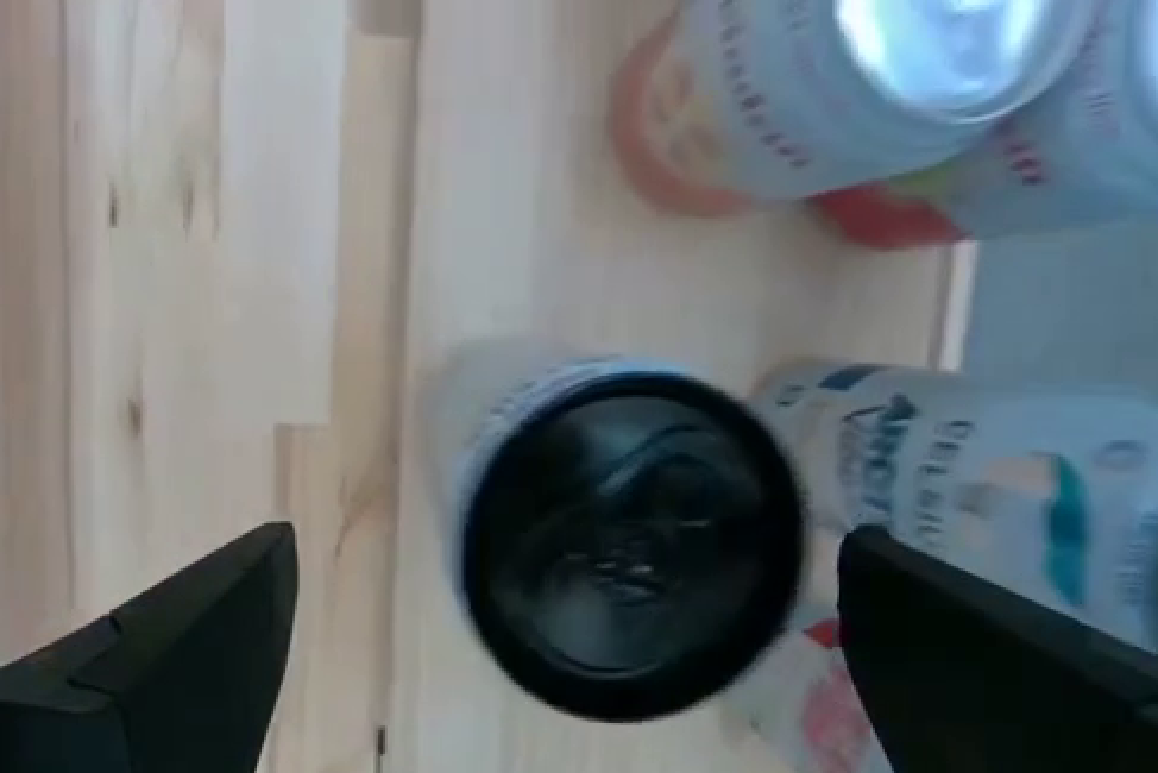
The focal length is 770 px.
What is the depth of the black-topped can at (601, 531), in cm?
12.4
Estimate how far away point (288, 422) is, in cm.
29.9
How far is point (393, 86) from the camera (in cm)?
29.0
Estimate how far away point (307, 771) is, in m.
0.317
